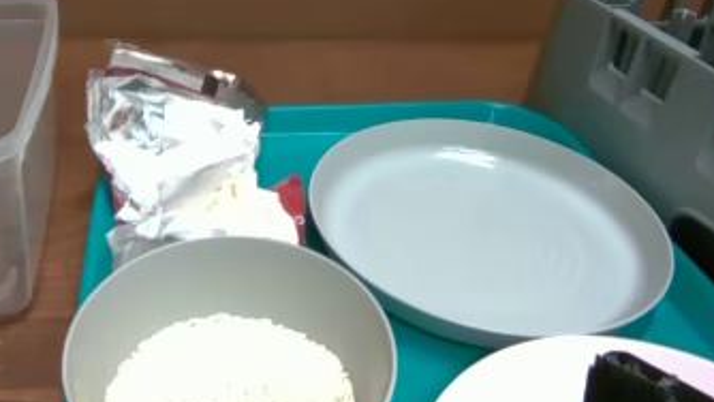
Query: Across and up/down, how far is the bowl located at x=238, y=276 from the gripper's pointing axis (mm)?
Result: 8 to the left, then 117 down
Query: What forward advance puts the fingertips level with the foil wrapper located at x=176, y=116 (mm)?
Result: 282
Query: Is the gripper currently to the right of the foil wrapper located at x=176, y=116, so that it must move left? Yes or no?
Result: yes
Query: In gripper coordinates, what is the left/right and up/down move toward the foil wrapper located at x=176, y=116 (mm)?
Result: 46 to the left, then 90 down
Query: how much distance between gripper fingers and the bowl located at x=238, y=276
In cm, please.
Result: 21.0
